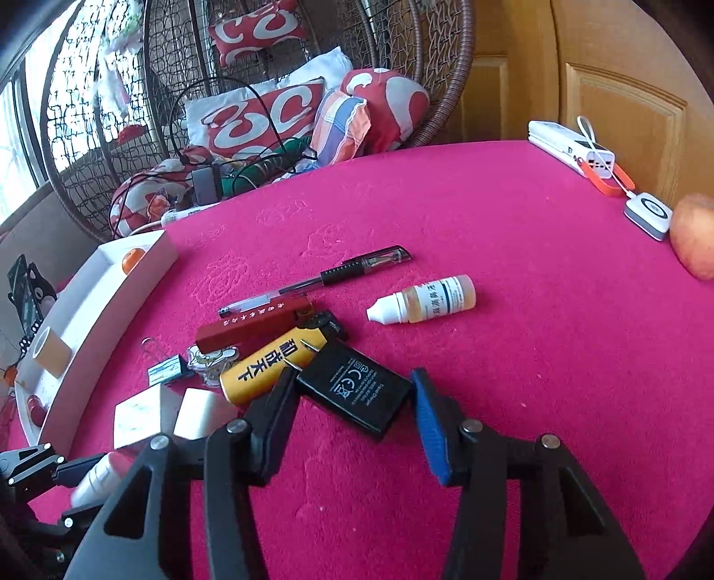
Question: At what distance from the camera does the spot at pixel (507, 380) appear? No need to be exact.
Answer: Maybe 119 mm.

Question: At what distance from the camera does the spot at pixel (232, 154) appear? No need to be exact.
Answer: Maybe 634 mm.

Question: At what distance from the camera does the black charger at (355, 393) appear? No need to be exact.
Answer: Maybe 105 mm.

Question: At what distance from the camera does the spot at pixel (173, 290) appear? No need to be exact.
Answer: Maybe 240 mm.

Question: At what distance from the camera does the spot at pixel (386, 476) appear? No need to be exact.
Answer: Maybe 103 mm.

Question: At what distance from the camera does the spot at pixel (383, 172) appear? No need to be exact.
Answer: Maybe 306 mm.

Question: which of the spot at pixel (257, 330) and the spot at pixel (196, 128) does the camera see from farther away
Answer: The spot at pixel (196, 128) is further away.

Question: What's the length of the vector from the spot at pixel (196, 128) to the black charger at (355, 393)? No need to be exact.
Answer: I'd say 935 mm.

